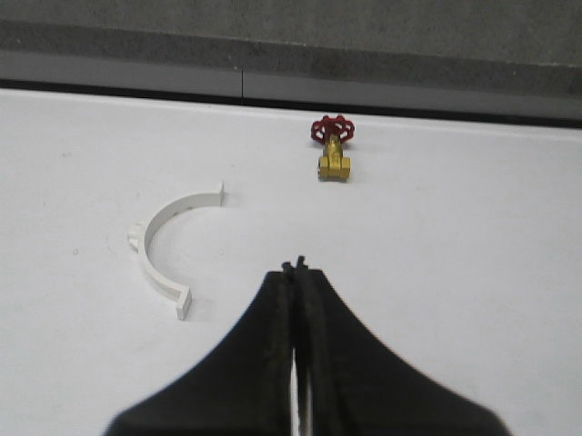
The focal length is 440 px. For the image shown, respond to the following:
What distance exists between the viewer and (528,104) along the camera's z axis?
590 mm

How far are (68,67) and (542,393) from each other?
1.975 ft

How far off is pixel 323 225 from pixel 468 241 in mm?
149

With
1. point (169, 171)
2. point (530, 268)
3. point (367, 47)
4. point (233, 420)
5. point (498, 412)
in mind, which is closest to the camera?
point (233, 420)

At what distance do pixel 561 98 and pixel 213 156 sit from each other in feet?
1.48

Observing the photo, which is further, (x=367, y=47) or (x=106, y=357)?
(x=367, y=47)

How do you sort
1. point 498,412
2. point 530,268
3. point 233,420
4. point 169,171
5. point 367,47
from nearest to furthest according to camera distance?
point 233,420, point 498,412, point 530,268, point 169,171, point 367,47

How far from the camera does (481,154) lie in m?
0.56

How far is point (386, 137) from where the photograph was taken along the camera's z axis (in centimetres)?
56.7

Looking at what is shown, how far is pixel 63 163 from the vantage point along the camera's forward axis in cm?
48.6

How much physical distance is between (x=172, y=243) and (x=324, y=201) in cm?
16.3

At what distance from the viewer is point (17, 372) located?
0.33 m

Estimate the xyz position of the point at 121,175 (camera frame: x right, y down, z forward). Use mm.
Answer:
(-183, -24, 482)

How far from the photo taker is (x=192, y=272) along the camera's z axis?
0.41 meters

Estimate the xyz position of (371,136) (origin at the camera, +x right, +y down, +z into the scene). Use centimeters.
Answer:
(10.1, -7.8, 56.6)

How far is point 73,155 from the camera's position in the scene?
1.629 feet

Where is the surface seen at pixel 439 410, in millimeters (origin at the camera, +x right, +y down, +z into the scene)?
(20, 29, 61)

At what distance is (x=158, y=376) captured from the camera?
0.34 meters

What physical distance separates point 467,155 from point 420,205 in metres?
0.12

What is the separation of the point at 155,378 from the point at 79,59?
0.40m

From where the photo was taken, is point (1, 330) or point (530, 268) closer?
point (1, 330)

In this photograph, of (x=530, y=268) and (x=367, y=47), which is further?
(x=367, y=47)

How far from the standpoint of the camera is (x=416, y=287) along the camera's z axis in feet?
1.35
